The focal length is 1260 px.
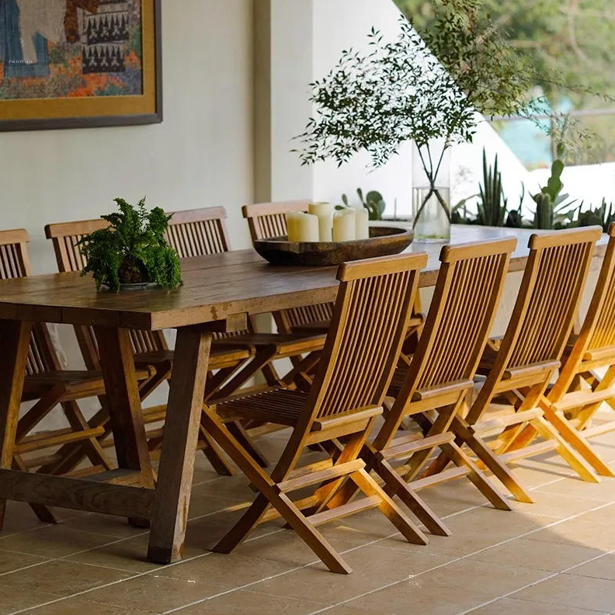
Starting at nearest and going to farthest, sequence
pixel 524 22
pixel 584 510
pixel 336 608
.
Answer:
pixel 336 608 < pixel 584 510 < pixel 524 22

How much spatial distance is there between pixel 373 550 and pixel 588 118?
61.3ft

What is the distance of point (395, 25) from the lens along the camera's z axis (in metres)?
7.94

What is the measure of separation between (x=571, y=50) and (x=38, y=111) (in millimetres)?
17160

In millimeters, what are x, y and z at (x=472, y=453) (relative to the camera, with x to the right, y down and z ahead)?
(675, 595, 5168)

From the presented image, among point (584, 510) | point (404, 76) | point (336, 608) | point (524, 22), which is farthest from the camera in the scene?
point (524, 22)

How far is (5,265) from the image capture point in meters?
4.83

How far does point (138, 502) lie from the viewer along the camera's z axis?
3.97 metres

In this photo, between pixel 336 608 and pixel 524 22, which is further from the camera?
pixel 524 22

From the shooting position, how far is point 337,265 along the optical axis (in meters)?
4.87

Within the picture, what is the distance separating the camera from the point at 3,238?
479cm

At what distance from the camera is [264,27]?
22.1 feet

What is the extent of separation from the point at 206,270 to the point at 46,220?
1.28 meters

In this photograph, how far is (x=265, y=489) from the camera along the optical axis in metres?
3.96

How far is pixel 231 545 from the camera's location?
4.05m

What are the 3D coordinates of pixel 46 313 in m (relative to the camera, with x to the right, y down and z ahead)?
(-0.79, 0.02, 3.84)

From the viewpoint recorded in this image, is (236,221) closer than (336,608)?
No

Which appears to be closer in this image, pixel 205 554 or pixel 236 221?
pixel 205 554

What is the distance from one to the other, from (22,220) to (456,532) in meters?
2.51

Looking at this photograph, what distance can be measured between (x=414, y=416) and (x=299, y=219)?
0.95 m

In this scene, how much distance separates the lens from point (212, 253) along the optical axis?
5.72 m

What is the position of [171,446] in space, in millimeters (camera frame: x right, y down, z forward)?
(-420, 430, 3920)

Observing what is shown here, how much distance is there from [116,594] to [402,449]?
1140 millimetres
